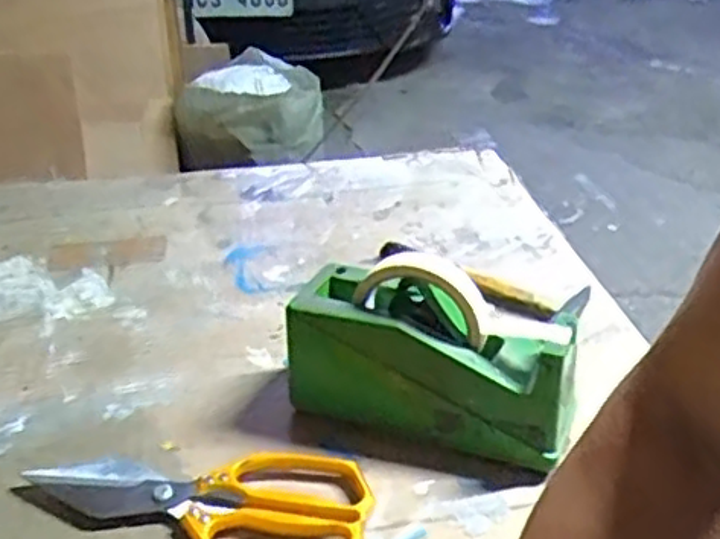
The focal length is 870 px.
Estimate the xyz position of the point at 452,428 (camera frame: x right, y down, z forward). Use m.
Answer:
(0.065, 0.112, 0.605)

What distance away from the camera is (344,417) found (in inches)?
25.16

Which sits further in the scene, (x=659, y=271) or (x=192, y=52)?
(x=659, y=271)

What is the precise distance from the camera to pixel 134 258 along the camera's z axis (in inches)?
34.79

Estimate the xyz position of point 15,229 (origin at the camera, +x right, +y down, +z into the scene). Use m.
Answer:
(-0.354, -0.041, 0.915)

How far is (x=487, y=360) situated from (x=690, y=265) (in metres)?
1.946

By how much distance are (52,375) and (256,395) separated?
16.6 cm

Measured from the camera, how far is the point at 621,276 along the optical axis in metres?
2.370

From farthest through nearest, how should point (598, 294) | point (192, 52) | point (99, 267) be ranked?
1. point (192, 52)
2. point (99, 267)
3. point (598, 294)

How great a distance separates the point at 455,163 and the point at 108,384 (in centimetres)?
51.6

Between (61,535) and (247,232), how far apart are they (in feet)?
1.349

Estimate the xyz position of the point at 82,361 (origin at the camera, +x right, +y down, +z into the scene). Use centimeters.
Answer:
(-22.3, 7.5, 71.3)

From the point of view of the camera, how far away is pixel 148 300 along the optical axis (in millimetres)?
802

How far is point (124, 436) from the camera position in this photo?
648mm

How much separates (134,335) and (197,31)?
4.744 feet

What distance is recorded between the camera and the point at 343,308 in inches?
24.07

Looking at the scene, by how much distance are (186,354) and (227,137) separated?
1.052 metres

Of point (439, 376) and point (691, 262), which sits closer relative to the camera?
point (439, 376)

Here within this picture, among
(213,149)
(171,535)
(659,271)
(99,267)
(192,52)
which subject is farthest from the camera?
(659,271)

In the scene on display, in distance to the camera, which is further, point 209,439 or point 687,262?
point 687,262

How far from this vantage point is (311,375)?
64.0 centimetres

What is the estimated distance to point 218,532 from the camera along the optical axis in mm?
548

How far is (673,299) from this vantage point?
2.231m
